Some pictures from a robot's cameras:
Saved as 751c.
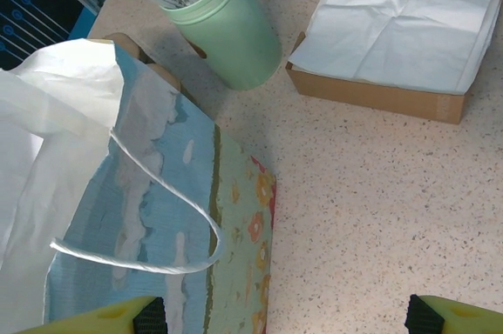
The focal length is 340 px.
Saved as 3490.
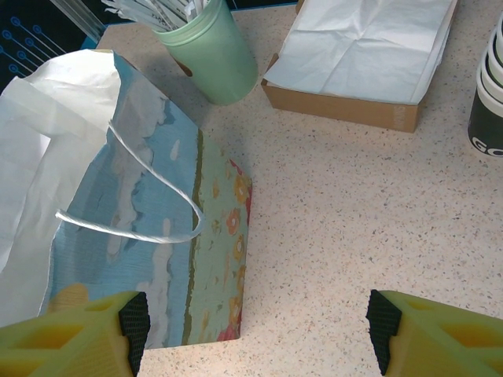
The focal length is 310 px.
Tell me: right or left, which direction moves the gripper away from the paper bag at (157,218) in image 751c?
Right
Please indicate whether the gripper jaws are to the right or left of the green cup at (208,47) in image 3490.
Right
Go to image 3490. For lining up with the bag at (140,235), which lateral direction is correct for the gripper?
Left
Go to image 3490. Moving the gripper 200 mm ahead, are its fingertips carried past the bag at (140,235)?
Yes
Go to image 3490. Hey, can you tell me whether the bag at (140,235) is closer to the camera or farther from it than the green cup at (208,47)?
Closer
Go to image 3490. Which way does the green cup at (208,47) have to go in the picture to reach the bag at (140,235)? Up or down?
Down
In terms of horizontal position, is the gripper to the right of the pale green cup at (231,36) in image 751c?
Yes
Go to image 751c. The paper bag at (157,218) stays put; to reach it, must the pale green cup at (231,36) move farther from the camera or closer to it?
Closer
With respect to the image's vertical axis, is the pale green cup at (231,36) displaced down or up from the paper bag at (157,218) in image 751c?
Up
